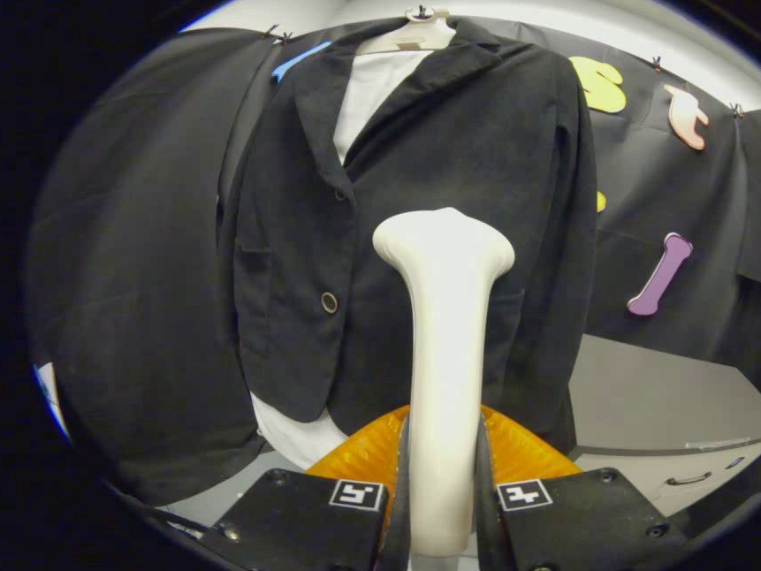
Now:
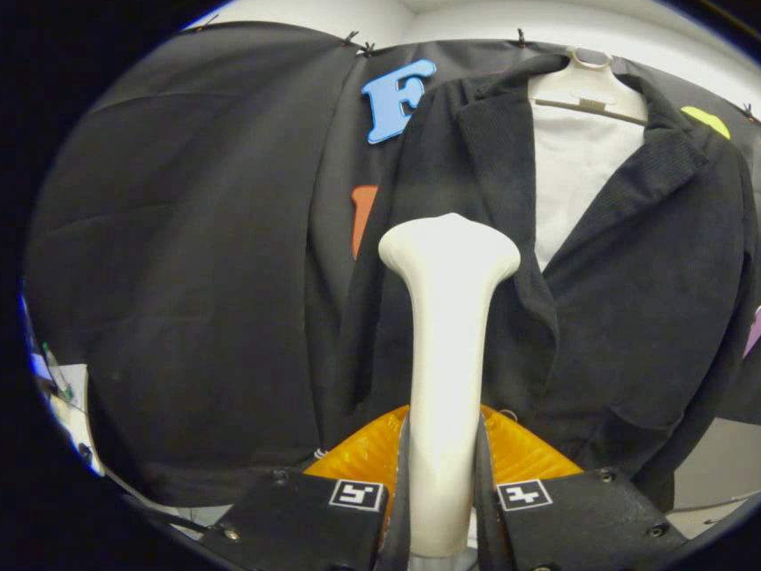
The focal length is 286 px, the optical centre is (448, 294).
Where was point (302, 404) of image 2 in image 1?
[231, 376]
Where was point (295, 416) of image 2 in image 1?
[228, 390]
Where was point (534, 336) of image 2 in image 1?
[331, 216]
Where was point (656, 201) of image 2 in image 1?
[429, 91]
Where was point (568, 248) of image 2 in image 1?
[357, 144]
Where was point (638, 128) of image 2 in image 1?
[438, 52]
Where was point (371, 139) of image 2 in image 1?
hidden
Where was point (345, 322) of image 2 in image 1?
[221, 251]
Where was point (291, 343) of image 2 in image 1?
[211, 312]
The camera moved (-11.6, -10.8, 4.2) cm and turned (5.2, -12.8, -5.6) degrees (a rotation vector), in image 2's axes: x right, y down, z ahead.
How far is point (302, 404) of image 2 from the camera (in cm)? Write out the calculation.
Same point in image 1: (231, 376)
Lens distortion: too large to triangulate
Depth by eye ≈ 89.4 cm
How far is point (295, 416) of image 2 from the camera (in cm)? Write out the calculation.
Same point in image 1: (228, 390)
Lens distortion: too large to triangulate
Depth by eye ≈ 88.5 cm
